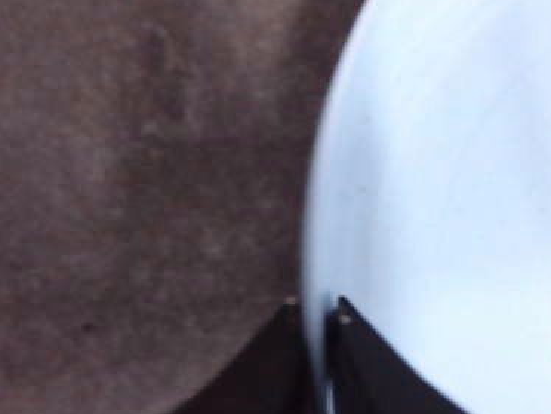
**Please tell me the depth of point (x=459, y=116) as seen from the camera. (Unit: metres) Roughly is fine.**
It's about 0.15 metres away.

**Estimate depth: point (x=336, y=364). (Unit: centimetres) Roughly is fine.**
It's roughly 11 centimetres from the lens.

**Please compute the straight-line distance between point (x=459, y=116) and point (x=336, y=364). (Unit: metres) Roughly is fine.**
~0.07 metres

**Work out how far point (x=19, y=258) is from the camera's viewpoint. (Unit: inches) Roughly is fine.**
Roughly 5 inches.

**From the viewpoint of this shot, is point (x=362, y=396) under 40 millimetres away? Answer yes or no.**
No.

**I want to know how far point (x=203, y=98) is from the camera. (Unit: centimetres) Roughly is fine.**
It's 14 centimetres away.

